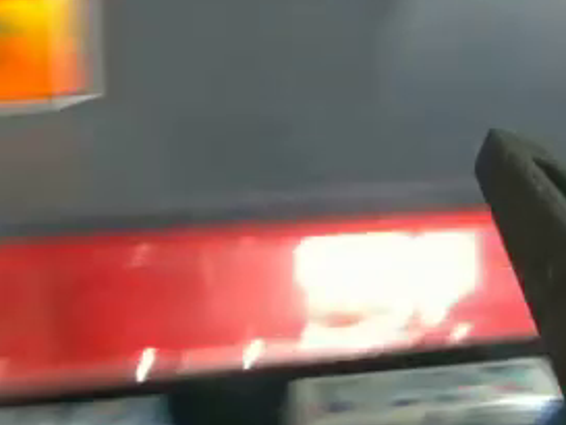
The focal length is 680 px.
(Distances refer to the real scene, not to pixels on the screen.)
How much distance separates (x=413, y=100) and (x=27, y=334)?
144mm

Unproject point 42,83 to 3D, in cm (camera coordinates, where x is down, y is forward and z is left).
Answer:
(-4.0, 19.8, 7.4)

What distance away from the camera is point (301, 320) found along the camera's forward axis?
0.202 m

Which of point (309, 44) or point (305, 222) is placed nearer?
point (305, 222)

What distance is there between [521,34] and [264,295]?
160 mm

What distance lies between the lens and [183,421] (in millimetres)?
577

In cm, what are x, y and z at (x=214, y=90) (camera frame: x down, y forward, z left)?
(-4.1, 22.3, 2.3)

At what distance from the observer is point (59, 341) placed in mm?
181

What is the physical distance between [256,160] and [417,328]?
7.0 centimetres

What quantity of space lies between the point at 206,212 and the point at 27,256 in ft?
0.162

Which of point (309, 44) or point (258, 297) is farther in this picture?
point (309, 44)

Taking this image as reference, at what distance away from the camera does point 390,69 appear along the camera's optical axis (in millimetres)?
248

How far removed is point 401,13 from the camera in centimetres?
28.2

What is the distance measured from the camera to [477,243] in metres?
0.209

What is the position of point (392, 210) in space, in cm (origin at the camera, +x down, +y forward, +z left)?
(-0.1, 20.1, -3.0)

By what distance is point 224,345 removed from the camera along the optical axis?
198 mm

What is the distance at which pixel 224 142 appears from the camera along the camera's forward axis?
205mm

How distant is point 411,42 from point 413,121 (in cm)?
5.2

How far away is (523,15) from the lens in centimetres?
29.6

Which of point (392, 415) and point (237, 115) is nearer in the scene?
point (237, 115)

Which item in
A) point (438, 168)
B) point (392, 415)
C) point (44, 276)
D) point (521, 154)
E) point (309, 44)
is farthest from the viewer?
point (392, 415)

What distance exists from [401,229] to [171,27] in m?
0.114

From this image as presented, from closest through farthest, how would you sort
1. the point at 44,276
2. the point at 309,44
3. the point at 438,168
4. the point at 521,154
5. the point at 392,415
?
1. the point at 521,154
2. the point at 44,276
3. the point at 438,168
4. the point at 309,44
5. the point at 392,415
